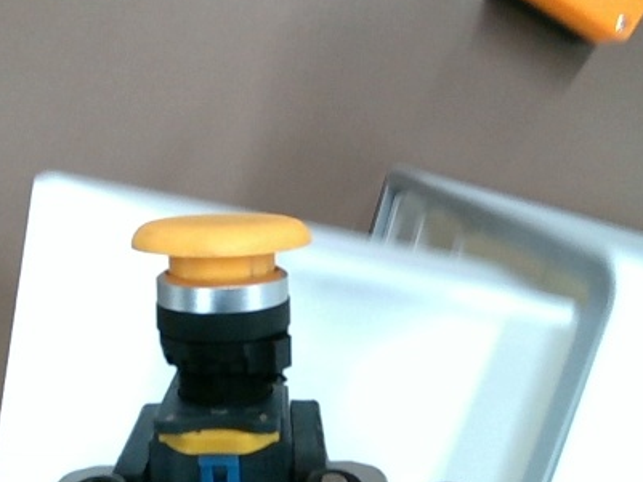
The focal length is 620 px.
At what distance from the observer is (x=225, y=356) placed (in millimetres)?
128

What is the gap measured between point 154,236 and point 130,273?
0.371 feet

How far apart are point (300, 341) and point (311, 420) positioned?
0.10m

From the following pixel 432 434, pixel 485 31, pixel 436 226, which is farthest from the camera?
pixel 485 31

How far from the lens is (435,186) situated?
37.8cm

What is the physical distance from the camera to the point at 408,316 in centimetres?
24.8

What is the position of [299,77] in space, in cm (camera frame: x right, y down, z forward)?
(-1.6, -11.5, 43.3)

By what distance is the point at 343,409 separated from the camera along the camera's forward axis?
256 millimetres

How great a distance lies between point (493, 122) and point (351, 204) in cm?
11.7

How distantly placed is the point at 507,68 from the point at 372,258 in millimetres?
265

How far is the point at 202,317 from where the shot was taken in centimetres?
12.7

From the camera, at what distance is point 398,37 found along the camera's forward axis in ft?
1.42

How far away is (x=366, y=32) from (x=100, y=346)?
0.958ft

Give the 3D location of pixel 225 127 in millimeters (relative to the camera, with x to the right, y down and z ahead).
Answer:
(-69, -81, 435)

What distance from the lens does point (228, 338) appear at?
0.418 feet

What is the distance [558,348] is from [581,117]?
0.27 m

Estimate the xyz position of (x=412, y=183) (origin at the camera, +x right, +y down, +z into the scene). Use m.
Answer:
(0.058, -0.038, 0.407)

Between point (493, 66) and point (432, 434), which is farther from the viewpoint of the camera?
point (493, 66)

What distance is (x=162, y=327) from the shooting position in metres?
0.13

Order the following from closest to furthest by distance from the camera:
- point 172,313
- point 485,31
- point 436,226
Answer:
point 172,313 < point 436,226 < point 485,31

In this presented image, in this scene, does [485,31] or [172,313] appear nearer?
[172,313]

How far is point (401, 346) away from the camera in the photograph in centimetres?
25.2

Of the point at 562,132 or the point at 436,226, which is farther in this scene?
the point at 562,132
